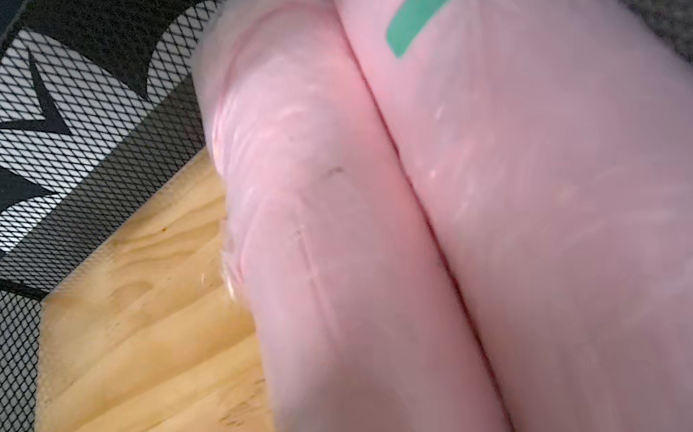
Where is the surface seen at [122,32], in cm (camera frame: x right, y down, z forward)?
(-14.2, -10.5, 30.4)

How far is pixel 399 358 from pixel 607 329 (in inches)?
1.33

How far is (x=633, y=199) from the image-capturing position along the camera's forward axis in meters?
0.069

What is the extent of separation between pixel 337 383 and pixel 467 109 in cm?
5.3

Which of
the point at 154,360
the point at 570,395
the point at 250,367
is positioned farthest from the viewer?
the point at 154,360

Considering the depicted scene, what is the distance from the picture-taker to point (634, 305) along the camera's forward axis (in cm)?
6.4

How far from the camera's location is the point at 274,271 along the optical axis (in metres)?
0.105

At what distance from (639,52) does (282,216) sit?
0.238ft

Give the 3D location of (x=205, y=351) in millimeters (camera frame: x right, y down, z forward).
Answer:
(-54, 49, 171)

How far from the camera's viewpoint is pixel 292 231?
0.105 meters

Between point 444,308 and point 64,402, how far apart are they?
0.215m

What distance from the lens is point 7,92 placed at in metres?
0.314

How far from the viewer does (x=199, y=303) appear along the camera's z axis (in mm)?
182

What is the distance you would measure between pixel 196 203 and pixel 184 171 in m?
0.022

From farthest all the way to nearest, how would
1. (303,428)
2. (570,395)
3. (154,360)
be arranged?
(154,360), (303,428), (570,395)

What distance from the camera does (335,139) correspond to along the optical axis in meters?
0.113

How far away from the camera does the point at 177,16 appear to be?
0.304 meters

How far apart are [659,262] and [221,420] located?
13.8 cm

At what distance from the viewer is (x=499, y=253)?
0.079 m

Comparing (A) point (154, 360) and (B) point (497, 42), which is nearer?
(B) point (497, 42)

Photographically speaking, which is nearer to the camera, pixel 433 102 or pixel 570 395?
pixel 570 395

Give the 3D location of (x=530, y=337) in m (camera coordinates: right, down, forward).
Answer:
(0.029, 0.018, 0.073)
